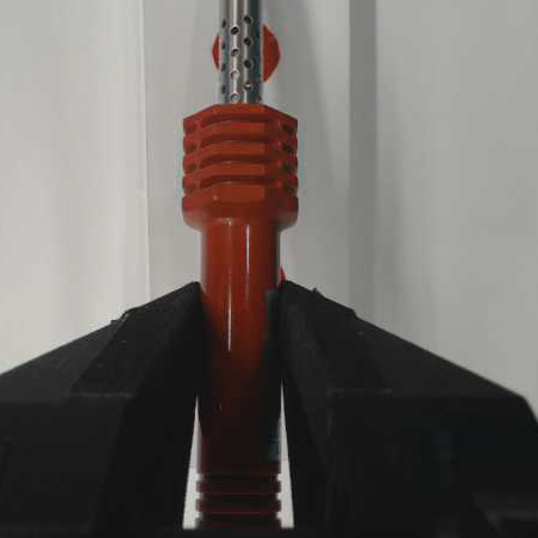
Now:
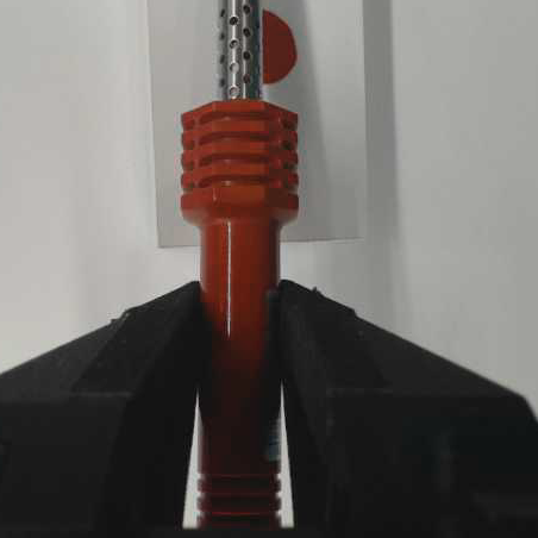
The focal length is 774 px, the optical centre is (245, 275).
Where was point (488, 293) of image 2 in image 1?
hidden
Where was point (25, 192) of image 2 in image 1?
hidden
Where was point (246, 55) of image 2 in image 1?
moved
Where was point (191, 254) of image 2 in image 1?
hidden
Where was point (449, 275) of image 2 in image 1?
hidden
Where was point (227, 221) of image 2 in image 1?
moved
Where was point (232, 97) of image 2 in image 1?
moved
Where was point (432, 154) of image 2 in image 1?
hidden
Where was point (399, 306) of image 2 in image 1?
hidden
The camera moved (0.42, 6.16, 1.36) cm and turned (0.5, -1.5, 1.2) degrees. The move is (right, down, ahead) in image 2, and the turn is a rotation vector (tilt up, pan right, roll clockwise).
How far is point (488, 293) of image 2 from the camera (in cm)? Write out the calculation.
Same point in image 1: hidden, so can't triangulate
Estimated depth ≈ 23.0 cm
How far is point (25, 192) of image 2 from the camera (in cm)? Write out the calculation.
Same point in image 1: hidden, so can't triangulate
Estimated depth ≈ 21.0 cm
